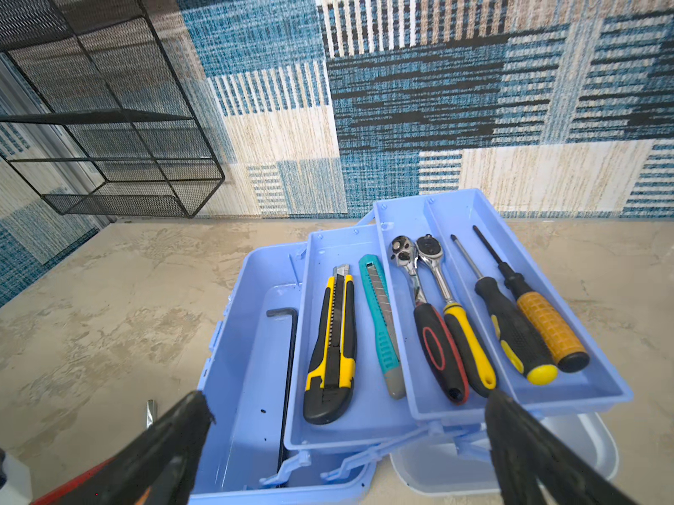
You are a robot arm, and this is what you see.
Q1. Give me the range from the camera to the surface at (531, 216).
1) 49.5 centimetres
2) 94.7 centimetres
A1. 1) 49.5 centimetres

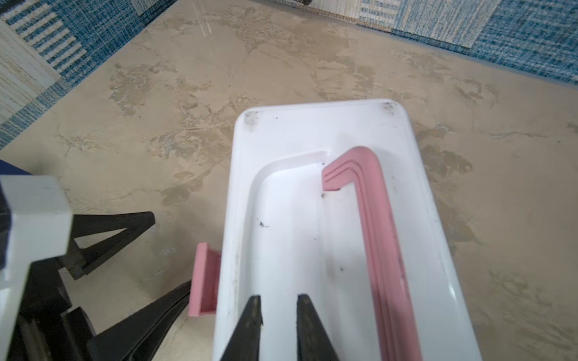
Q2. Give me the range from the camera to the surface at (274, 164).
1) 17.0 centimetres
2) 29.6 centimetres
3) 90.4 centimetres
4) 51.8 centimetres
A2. 1) 17.0 centimetres

